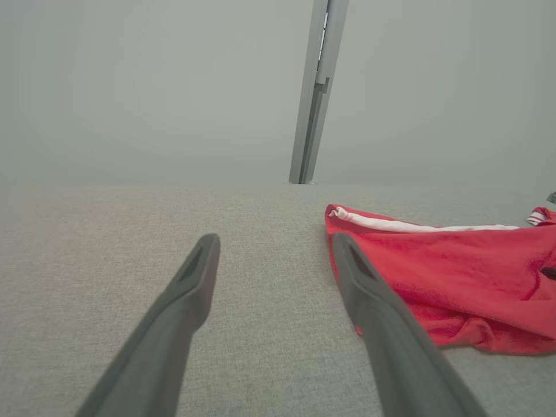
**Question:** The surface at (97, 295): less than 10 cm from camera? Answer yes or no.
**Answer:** No.

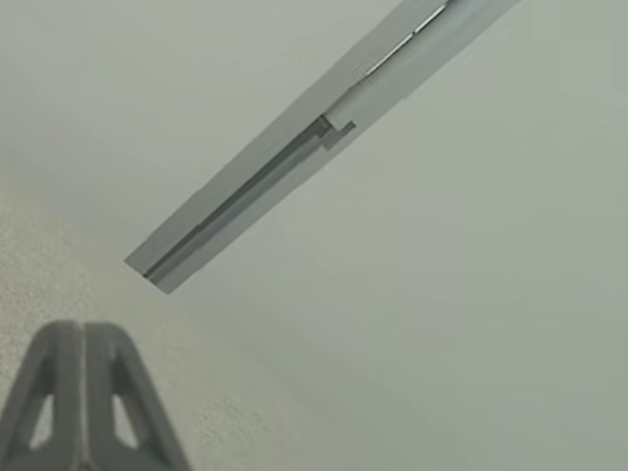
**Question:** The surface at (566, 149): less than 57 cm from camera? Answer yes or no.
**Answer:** No.

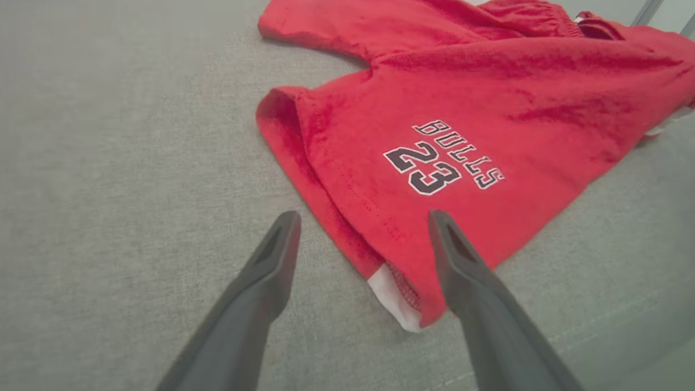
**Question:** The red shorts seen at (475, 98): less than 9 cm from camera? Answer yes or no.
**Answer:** No.

